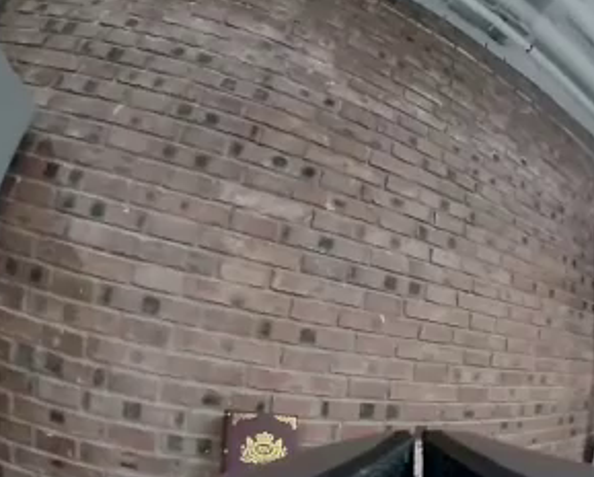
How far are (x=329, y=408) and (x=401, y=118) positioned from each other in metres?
0.903

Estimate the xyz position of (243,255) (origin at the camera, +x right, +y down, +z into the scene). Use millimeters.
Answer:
(-128, 41, 774)

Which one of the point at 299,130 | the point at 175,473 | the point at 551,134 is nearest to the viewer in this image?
the point at 175,473

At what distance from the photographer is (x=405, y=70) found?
3.343ft

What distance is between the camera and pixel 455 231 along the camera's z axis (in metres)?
0.899

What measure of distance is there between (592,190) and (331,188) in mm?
1475

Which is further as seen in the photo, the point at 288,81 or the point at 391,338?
the point at 288,81

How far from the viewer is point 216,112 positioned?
847mm

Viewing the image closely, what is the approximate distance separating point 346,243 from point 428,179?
36.4 centimetres

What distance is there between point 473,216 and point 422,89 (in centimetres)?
50.6

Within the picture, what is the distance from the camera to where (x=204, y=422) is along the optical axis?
2.185 ft

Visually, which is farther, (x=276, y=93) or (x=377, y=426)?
(x=276, y=93)

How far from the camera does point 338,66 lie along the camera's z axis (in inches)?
37.72

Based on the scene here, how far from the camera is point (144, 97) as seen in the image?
821mm

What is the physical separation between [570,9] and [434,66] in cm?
66.1

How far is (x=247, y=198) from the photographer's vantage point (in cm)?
80.9

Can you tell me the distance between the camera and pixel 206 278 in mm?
747

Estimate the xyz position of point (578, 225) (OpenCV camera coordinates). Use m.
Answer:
(1.290, -0.100, 1.055)

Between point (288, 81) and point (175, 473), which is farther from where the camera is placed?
point (288, 81)

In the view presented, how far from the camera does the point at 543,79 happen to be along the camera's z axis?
1.185 m

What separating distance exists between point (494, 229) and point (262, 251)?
0.783 metres

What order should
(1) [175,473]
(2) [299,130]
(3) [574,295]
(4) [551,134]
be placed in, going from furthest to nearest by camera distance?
(4) [551,134], (3) [574,295], (2) [299,130], (1) [175,473]

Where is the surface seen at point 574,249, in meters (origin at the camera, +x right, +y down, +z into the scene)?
(1.212, 0.023, 1.010)
